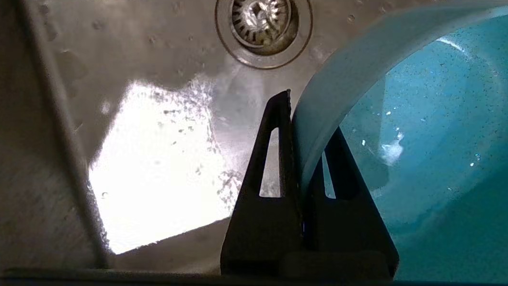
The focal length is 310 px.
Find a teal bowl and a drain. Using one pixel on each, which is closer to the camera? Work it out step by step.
Teal bowl: at (451, 113), depth: about 14.0 cm
Drain: at (263, 10), depth: about 36.1 cm
Comparison: 14.0 < 36.1
Closer to the camera: teal bowl
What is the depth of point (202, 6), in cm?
34.3
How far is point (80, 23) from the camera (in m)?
0.314
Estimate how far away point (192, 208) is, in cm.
35.9
